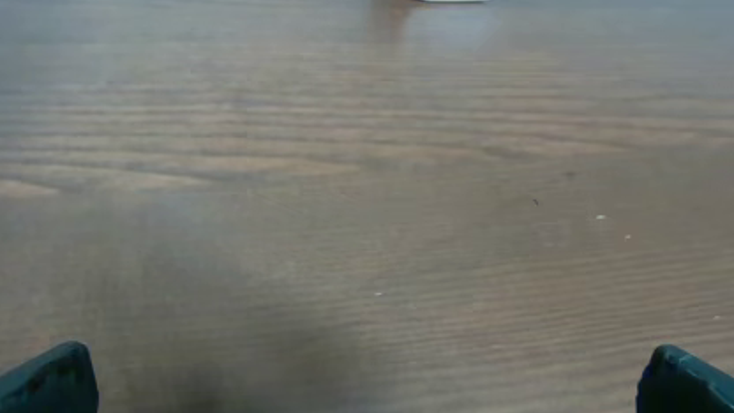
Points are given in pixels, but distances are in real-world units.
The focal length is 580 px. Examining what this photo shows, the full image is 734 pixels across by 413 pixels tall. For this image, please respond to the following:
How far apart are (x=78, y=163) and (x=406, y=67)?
0.740 ft

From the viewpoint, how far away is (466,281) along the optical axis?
288mm

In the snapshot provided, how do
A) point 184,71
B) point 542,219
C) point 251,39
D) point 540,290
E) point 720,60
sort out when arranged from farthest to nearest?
point 720,60 → point 251,39 → point 184,71 → point 542,219 → point 540,290

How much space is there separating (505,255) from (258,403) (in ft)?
0.479

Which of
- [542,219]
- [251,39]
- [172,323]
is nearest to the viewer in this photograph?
[172,323]

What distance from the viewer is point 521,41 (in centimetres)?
46.0

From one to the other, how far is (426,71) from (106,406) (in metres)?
0.294

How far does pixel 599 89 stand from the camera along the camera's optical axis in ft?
1.403

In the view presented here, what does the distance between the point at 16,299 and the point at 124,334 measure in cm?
5.0

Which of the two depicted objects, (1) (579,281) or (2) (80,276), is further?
(1) (579,281)

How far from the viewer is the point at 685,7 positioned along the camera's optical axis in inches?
21.76

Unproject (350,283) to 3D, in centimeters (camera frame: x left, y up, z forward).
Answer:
(0.8, -3.6, 27.7)

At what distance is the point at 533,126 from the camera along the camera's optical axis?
383 mm

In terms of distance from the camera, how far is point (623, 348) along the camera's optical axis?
0.273m

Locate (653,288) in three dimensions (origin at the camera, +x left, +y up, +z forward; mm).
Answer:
(-150, -43, 301)

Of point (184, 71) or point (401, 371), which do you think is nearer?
point (401, 371)

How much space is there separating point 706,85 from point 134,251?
1.444 ft

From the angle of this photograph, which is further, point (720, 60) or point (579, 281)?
point (720, 60)

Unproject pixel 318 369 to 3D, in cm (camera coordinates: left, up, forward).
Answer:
(2.0, -6.8, 24.4)

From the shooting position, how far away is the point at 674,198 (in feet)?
1.157

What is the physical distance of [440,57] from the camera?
426 mm

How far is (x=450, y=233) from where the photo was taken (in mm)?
307

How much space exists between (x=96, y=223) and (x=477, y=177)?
208 mm
